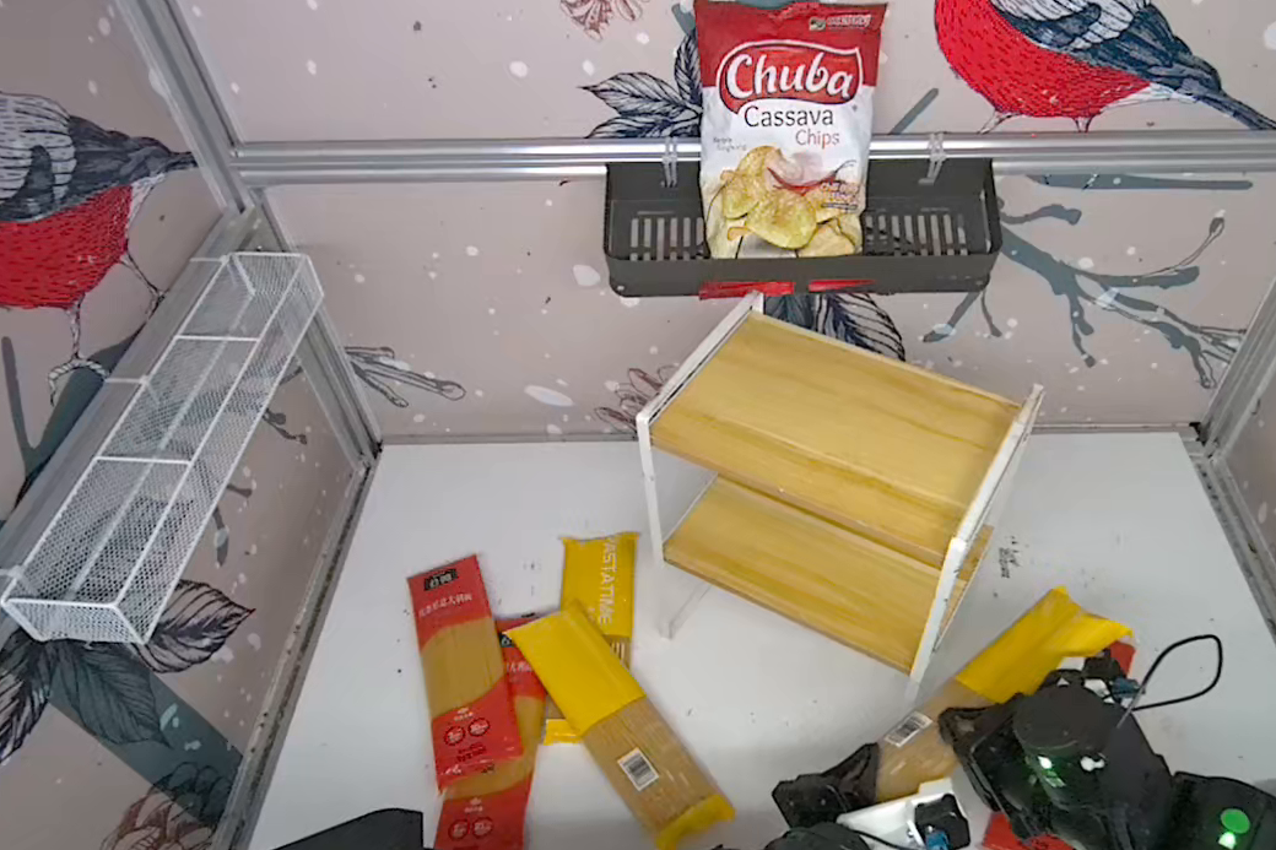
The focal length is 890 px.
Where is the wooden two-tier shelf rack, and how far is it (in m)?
(838, 490), 0.737 m
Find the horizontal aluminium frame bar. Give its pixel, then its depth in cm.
(876, 146), 89.1 cm
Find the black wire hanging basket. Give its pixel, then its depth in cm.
(919, 233), 108.5 cm
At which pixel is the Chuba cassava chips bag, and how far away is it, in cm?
(788, 88), 85.2 cm
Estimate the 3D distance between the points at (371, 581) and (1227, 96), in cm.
110.3
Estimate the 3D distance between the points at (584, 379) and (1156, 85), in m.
0.751
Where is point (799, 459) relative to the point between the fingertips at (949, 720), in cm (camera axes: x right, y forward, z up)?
-12.8, -0.2, 22.3
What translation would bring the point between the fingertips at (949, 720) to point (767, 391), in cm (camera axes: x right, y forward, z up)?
-15.4, 5.2, 28.8
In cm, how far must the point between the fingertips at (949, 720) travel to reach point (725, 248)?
50.2
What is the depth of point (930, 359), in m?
1.204
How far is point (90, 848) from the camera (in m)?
0.776
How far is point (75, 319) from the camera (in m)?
0.767
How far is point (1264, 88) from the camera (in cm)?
91.3
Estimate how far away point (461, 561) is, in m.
1.084
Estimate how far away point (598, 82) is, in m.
0.928
